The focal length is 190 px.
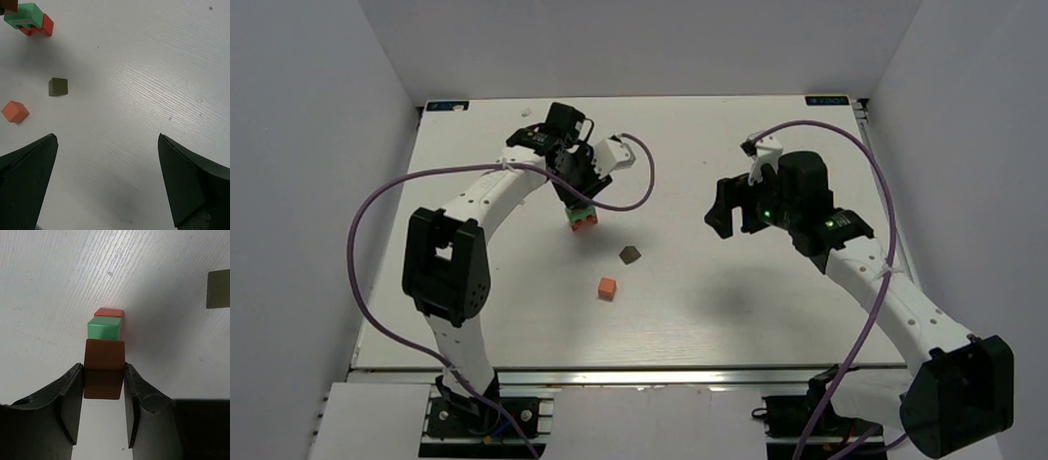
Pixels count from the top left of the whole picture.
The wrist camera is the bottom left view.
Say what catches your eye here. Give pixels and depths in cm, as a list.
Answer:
- mint-green slab [104,328]: 17.5 cm
- dark brown block [104,369]: 13.4 cm

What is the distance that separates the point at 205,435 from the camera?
0.03 metres

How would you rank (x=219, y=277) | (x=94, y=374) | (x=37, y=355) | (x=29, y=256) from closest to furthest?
(x=94, y=374)
(x=219, y=277)
(x=29, y=256)
(x=37, y=355)

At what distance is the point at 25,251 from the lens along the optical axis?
216 millimetres

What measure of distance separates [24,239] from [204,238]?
195mm

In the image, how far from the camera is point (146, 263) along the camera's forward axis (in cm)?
20.5

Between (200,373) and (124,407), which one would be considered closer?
(200,373)

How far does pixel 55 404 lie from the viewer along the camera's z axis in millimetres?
73

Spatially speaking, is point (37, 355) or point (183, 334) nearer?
point (183, 334)

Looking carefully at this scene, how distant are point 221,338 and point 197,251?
0.10 metres

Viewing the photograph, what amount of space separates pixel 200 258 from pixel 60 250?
0.15 metres

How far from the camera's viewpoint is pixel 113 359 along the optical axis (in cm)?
13.8

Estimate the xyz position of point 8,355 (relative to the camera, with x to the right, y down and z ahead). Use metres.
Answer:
(-0.159, 0.016, 0.274)

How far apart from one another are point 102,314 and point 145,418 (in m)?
0.16

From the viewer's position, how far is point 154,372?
9.98 inches

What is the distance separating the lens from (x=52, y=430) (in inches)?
2.67

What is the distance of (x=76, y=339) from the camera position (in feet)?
0.82

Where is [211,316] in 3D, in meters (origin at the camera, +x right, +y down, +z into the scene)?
(0.111, -0.033, 0.217)
